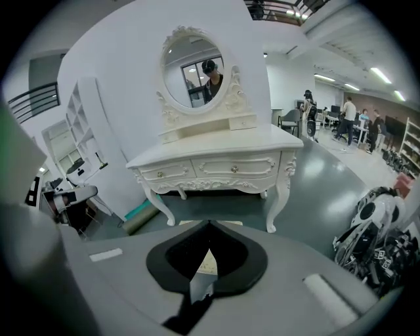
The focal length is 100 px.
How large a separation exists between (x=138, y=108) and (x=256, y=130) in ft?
3.323

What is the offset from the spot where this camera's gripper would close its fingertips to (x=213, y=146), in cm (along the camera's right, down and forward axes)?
(1.5, -15.7, 32.9)

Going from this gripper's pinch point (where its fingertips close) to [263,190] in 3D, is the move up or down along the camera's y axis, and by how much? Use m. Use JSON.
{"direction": "down", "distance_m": 0.051}

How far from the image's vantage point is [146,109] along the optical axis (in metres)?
0.708

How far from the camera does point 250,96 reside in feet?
1.791

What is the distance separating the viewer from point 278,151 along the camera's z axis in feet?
1.124

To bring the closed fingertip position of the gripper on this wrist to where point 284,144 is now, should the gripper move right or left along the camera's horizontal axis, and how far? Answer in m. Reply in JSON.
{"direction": "right", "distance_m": 0.293}

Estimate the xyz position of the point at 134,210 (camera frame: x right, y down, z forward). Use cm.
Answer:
(-104.5, 55.4, 110.7)

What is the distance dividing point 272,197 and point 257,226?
390 millimetres

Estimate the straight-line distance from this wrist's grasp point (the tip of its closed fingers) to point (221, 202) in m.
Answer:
1.051

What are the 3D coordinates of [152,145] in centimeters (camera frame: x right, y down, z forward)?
(-60.7, -25.1, 91.3)

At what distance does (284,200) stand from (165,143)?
896 millimetres

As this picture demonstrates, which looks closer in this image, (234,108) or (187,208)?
(234,108)

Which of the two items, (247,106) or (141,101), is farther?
(141,101)

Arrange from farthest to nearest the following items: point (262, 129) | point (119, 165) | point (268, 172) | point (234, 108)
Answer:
point (119, 165) → point (234, 108) → point (262, 129) → point (268, 172)

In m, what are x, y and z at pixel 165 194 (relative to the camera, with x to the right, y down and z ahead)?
(-0.690, 0.369, 1.383)

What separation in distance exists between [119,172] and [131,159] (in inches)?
9.40

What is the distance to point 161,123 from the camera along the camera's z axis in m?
0.763

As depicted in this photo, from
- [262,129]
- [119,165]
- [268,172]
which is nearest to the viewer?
[268,172]

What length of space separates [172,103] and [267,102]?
69.2 centimetres

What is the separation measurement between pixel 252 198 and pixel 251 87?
3.397 feet

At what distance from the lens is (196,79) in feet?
1.832

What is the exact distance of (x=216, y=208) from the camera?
1055 mm

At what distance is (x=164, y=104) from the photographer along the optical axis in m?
0.657

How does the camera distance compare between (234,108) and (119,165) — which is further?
(119,165)

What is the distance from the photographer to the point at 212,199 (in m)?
1.171

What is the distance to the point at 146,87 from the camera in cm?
59.2
